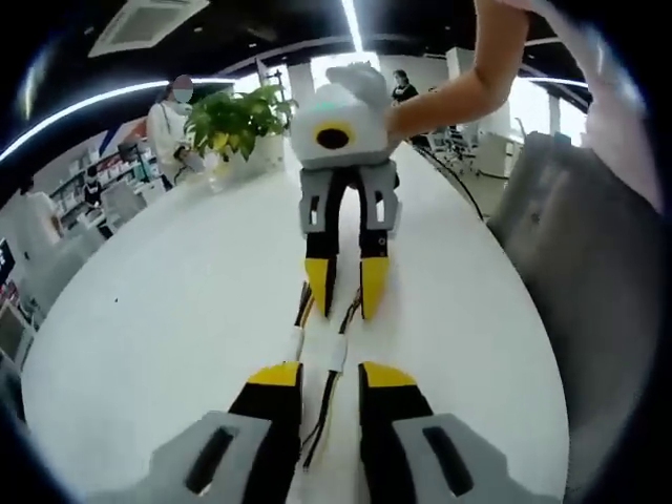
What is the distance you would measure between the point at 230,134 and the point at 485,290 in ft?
2.157

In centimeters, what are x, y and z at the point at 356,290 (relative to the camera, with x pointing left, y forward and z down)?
(-2.1, 21.8, 3.0)

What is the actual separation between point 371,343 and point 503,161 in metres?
3.981

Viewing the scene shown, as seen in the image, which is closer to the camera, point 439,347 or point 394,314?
point 439,347

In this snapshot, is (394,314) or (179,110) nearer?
(394,314)

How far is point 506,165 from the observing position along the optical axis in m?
2.593

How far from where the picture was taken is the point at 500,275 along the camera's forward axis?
20.0cm

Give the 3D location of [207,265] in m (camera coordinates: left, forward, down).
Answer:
(0.189, 0.288, 0.007)

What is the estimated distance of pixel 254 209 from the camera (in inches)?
16.64

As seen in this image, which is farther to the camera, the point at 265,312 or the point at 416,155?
the point at 416,155

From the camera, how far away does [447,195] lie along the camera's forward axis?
37.3cm

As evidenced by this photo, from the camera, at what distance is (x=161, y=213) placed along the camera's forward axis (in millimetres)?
587

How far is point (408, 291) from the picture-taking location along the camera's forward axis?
0.678 feet

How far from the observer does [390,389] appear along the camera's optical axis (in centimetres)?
7.8

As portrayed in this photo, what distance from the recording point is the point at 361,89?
122 mm

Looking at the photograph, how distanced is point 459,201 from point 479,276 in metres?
0.207

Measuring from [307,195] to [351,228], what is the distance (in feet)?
0.440

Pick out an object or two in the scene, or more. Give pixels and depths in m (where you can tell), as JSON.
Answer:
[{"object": "grey mesh chair", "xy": [588, 242]}, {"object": "potted green plant", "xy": [236, 121], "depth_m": 0.495}, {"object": "white round table", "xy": [158, 305], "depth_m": 0.229}]
